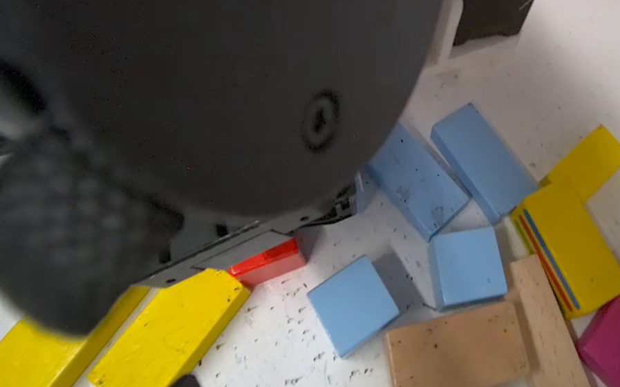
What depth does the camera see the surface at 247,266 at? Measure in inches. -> About 9.1 in from the camera.
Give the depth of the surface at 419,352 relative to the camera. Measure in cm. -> The camera is 20.1 cm from the surface at 419,352.
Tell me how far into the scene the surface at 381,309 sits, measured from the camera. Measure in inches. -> The camera is 8.3 in from the surface at 381,309.
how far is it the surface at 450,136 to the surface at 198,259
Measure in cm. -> Straight line: 15.0 cm.
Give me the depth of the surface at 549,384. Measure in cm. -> I'd estimate 20.2 cm.
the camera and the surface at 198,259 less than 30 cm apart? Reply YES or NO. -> YES
